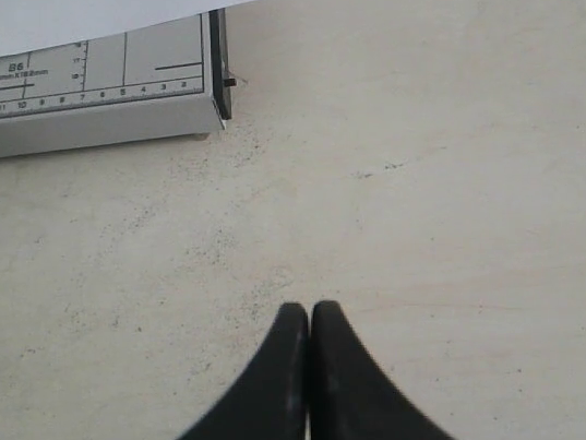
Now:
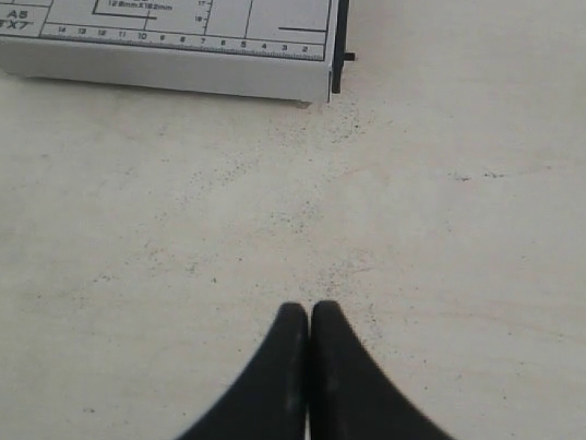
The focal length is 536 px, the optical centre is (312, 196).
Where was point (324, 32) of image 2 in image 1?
[200, 64]
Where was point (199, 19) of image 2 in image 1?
[75, 76]
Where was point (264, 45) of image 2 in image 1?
[143, 88]
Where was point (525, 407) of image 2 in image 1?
[458, 384]
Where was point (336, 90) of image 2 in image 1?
[226, 116]
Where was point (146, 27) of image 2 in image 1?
[25, 96]
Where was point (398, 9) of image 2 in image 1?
[279, 25]
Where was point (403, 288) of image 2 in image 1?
[325, 295]
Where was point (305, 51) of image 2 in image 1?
[184, 86]
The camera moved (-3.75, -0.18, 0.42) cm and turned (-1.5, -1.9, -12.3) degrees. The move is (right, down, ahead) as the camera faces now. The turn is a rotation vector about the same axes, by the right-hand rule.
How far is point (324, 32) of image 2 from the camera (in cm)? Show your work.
In image 1: (200, 64)
Lens distortion: small
With the camera's turn undone = (200, 64) rotated by (1.5, 1.9, 12.3) degrees = (250, 31)
Shift in x = 250 − 324 = -74 px
Pixels from centre = 250 − 312 = -62 px
Depth = (focal length × move right − pixels from centre × move ahead) ÷ shift = (536 × (-3.75) − (-62) × 0.42) ÷ (-74) = (-2010 − (-26.04)) ÷ (-74) = -1983.96 ÷ (-74) = 26.8 cm
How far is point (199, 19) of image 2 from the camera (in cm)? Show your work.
In image 1: (75, 76)
Lens distortion: small
With the camera's turn undone = (75, 76) rotated by (1.5, 1.9, 12.3) degrees = (126, 17)
Shift in x = 126 − 199 = -73 px
Pixels from centre = 126 − 312 = -186 px
Depth = (focal length × move right − pixels from centre × move ahead) ÷ shift = (536 × (-3.75) − (-186) × 0.42) ÷ (-73) = (-2010 − (-78.12)) ÷ (-73) = -1931.88 ÷ (-73) = 26.5 cm
